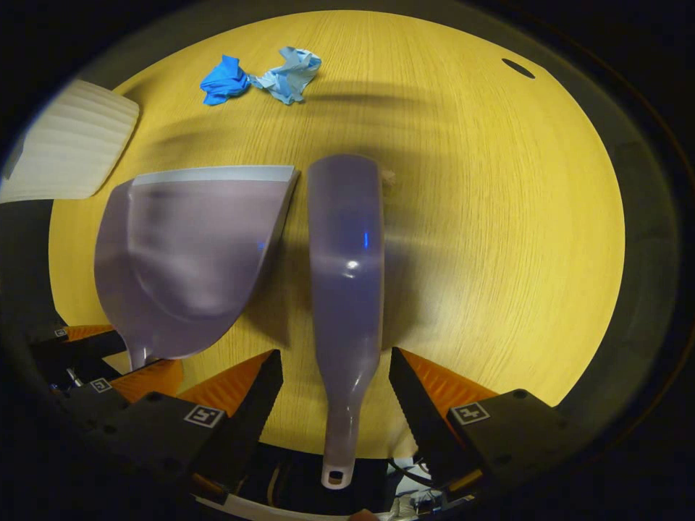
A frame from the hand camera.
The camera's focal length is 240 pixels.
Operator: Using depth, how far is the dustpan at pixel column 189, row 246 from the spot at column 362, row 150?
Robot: Somewhere around 0.146m.
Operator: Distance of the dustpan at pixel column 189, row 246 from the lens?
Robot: 0.152m.
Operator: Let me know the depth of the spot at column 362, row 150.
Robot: That's 0.141m.
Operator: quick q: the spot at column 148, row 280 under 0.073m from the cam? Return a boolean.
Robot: false
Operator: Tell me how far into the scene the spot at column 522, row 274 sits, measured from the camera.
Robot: The depth is 0.138m.
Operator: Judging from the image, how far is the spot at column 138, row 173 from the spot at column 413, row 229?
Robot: Looks like 0.254m.
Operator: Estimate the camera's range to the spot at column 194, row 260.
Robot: 0.152m or so.
